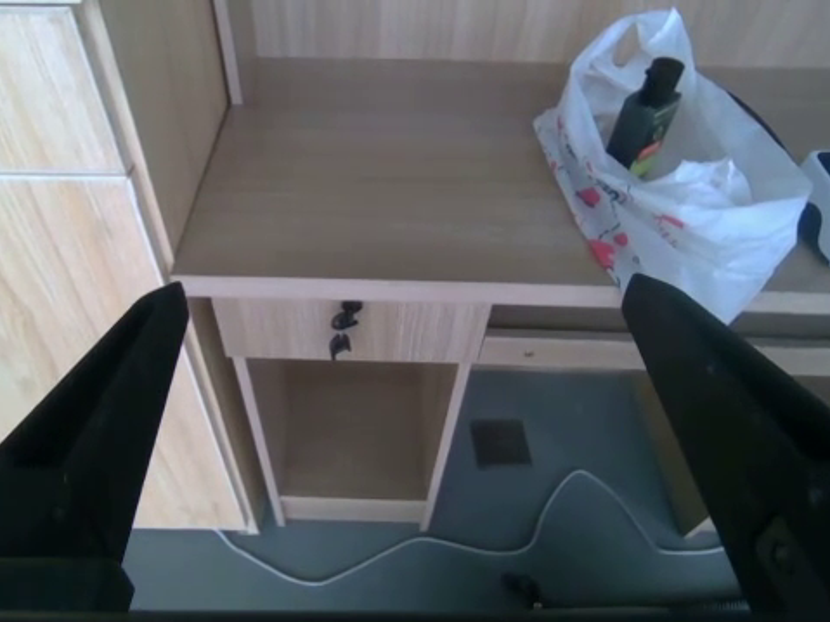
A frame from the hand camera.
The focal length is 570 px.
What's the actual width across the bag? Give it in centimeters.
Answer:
29.7
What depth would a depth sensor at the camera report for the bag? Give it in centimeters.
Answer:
46.6
